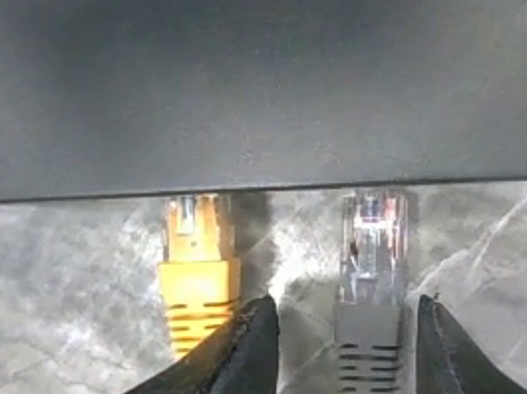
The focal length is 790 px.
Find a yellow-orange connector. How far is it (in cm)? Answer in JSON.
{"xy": [199, 277], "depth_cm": 14.9}
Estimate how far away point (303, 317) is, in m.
0.158
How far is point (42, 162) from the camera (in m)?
0.138
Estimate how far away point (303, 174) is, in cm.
13.4
